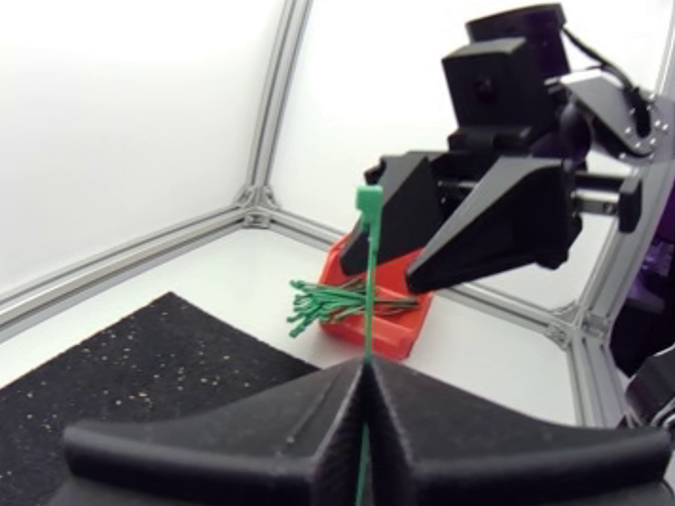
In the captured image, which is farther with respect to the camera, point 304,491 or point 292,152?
point 292,152

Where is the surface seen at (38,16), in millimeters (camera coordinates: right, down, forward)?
(-337, -259, 337)

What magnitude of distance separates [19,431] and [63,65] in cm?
40.2

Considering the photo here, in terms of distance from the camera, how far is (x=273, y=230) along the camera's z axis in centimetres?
90.4

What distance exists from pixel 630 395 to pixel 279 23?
84.9cm

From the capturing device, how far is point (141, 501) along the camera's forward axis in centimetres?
3.8

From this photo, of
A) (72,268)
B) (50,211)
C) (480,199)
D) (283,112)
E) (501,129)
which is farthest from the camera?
(283,112)

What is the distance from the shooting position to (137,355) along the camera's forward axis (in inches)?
17.38

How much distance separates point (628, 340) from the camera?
45.20 inches

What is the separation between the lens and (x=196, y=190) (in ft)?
2.485

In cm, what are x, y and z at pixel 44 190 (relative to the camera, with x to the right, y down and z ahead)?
(-37.3, -7.8, 45.0)

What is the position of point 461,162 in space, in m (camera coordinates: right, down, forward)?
(0.065, -0.048, 0.215)

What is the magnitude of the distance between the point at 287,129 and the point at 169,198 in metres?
0.296

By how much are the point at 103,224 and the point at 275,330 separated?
302 millimetres

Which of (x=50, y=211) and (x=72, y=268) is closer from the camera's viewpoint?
(x=50, y=211)

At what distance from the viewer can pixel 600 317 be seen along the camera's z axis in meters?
0.682

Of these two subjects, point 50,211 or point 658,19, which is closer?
point 50,211

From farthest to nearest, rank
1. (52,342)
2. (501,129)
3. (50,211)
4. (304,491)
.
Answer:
(50,211) > (52,342) > (501,129) > (304,491)

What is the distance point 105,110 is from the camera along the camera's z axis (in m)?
0.500

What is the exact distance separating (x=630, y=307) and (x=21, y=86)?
1.547 meters

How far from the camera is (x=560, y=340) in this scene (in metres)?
0.716

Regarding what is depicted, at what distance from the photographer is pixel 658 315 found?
1.073 m

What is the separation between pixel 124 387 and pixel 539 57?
1.521 ft
